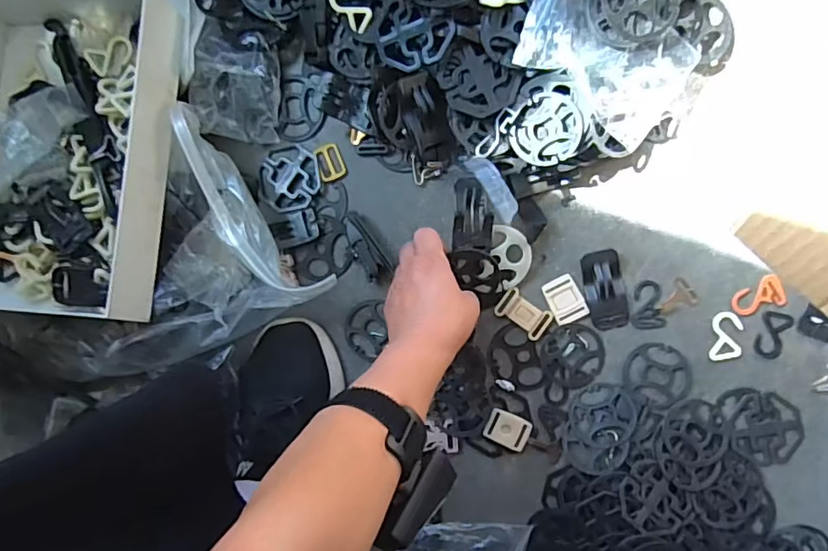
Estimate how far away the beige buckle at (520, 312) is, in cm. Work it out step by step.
Opposite edges: (501, 298), (546, 331)
True span ~ 5.3 cm
Span in the image = sqrt((546 - 501)**2 + (331 - 298)**2) = 56 px
Focal length ~ 550 px
Depth = focal length * true span / span in the image = 550 * 5.3 / 56 = 52.1 cm
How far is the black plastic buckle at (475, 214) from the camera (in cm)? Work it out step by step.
Opposite edges: (473, 177), (469, 250)
True span ~ 6.3 cm
Span in the image = sqrt((473 - 469)**2 + (250 - 177)**2) = 73 px
Depth = focal length * true span / span in the image = 550 * 6.3 / 73 = 47.5 cm
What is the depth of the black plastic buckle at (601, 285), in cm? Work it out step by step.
Opposite edges: (597, 251), (614, 329)
True span ~ 7.3 cm
Span in the image = sqrt((614 - 597)**2 + (329 - 251)**2) = 80 px
Depth = focal length * true span / span in the image = 550 * 7.3 / 80 = 50.2 cm
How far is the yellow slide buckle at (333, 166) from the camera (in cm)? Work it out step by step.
Opposite edges: (326, 144), (336, 182)
True span ~ 3.8 cm
Span in the image = sqrt((336 - 326)**2 + (182 - 144)**2) = 39 px
Depth = focal length * true span / span in the image = 550 * 3.8 / 39 = 53.6 cm
